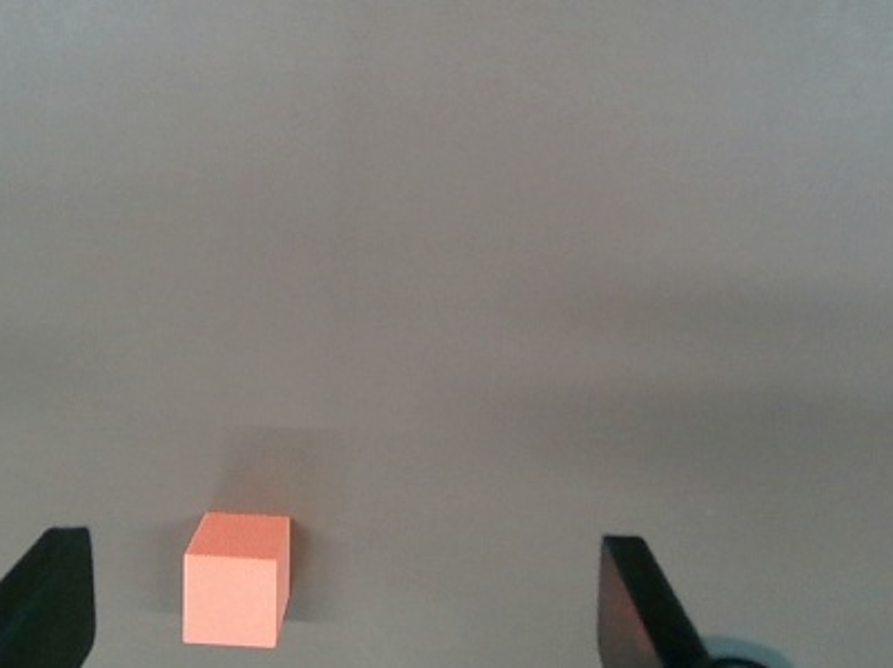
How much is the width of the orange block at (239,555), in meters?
roughly 0.067m
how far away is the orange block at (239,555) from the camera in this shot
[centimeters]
It's roughly 55.5cm from the lens.
